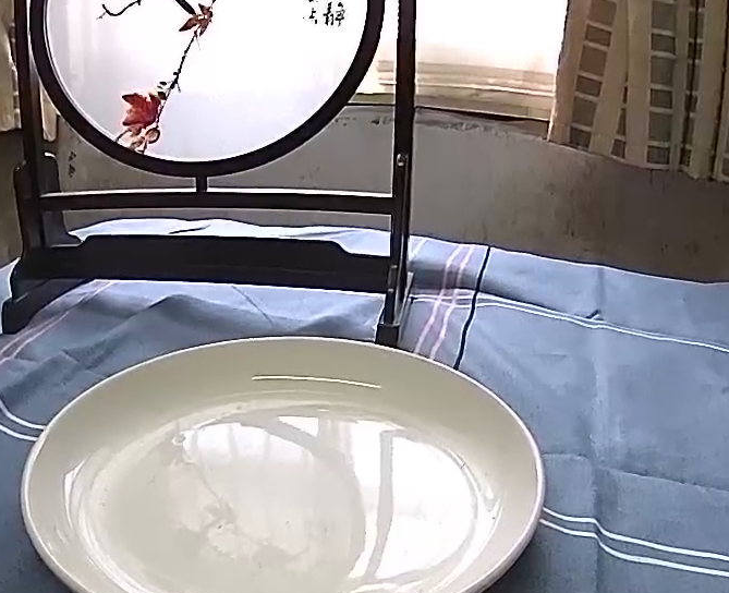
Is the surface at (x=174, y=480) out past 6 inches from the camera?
Yes.
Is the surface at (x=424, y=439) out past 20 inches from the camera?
No.
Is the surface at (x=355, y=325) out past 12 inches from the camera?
Yes.
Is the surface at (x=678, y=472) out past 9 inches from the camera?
Yes.
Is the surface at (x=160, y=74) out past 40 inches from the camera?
No.
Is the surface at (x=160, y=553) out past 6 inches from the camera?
Yes.
